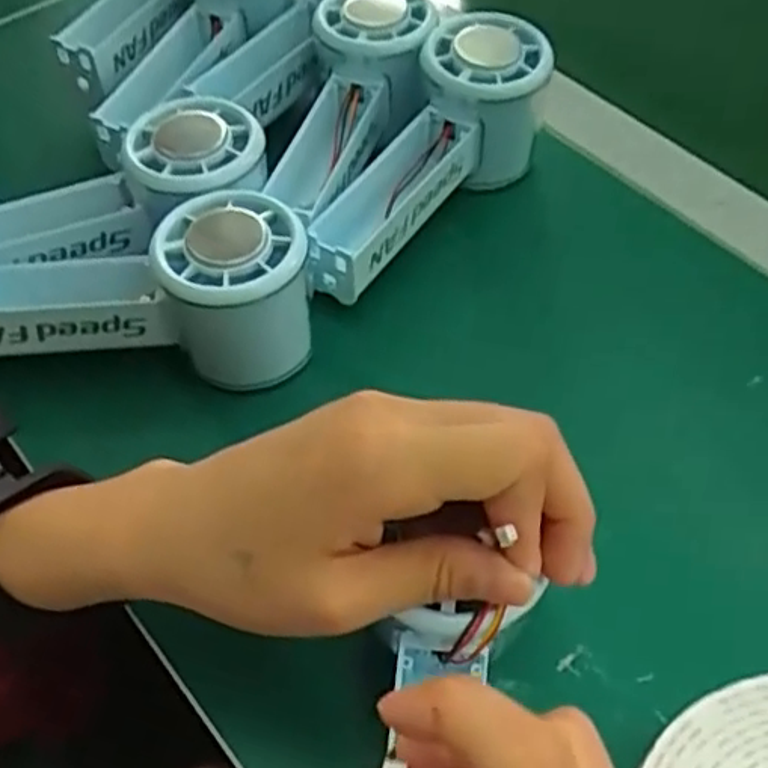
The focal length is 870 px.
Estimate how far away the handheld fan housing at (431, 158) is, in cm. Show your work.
Endpoints: (526, 21), (347, 305)
Physical size ≈ 14.7 cm
Size in pixels = √((526 − 347)² + (305 − 21)²) = 336 px
Distance = focal length × physical size / size in pixels = 870 × 14.7 / 336 = 38.1 cm
